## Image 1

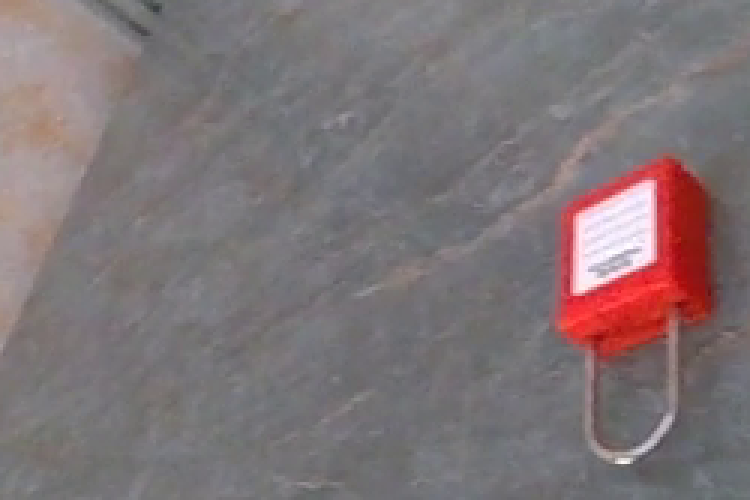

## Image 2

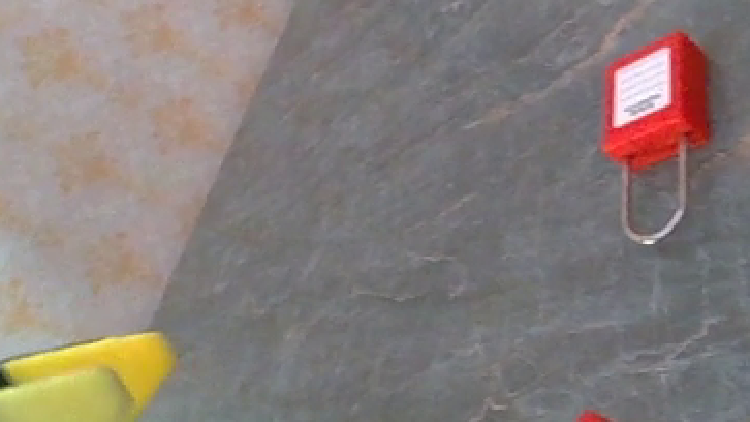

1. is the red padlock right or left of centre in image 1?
right
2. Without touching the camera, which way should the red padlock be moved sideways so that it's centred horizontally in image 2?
left
